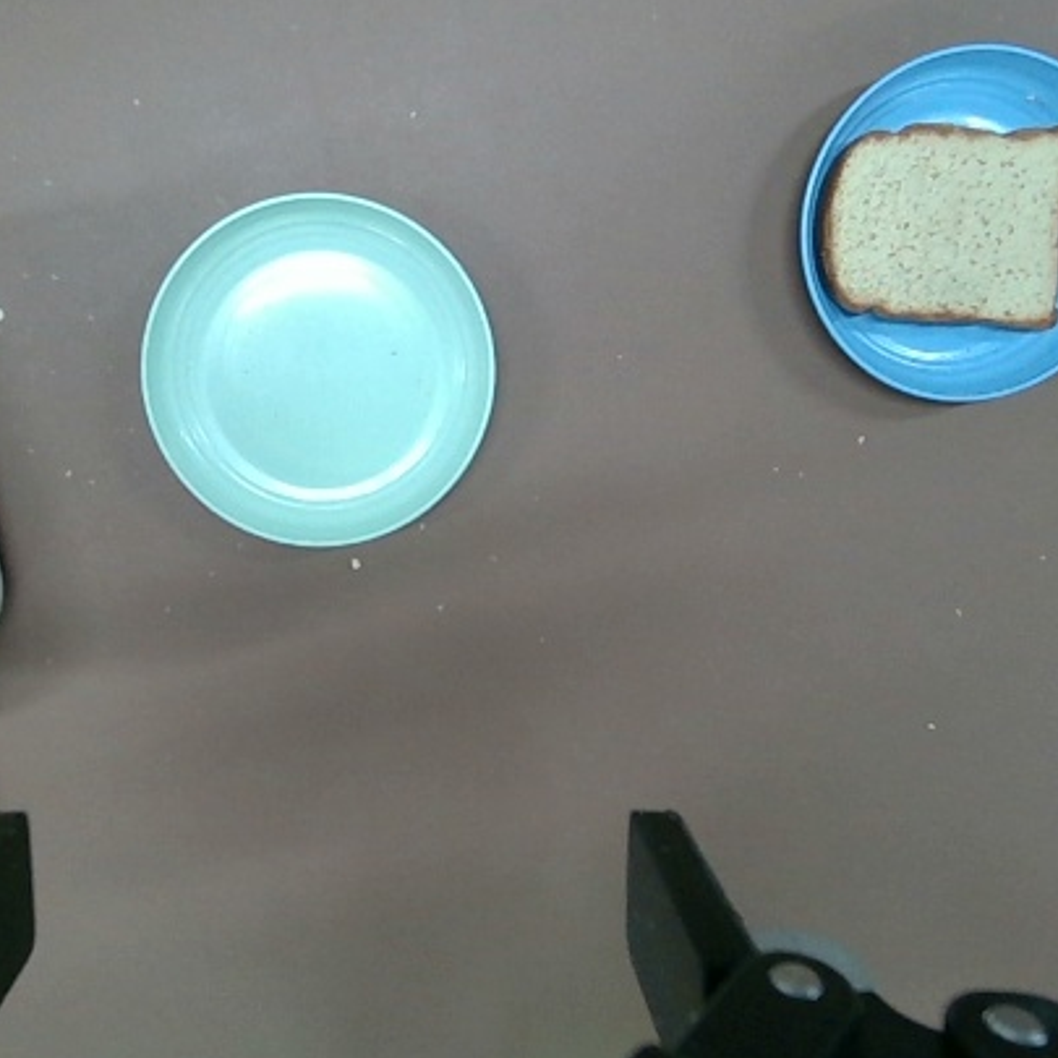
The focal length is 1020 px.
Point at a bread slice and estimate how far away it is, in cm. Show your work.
Location: (944, 215)
Edges: (938, 319), (952, 126)
Size in the image = sqrt((952 - 938)**2 + (319 - 126)**2) = 194 px
Actual size ~ 10.6 cm
Depth = focal length * actual size / size in the image = 1020 * 10.6 / 194 = 55.7 cm
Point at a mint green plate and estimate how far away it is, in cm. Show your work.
Location: (317, 367)
Edges: (193, 244), (443, 494)
Size in the image = sqrt((443 - 193)**2 + (494 - 244)**2) = 354 px
Actual size ~ 19.8 cm
Depth = focal length * actual size / size in the image = 1020 * 19.8 / 354 = 57.1 cm
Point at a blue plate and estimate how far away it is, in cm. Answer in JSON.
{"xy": [983, 87], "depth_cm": 56.7}
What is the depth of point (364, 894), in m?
0.64
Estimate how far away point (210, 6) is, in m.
0.56
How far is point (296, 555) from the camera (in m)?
0.61
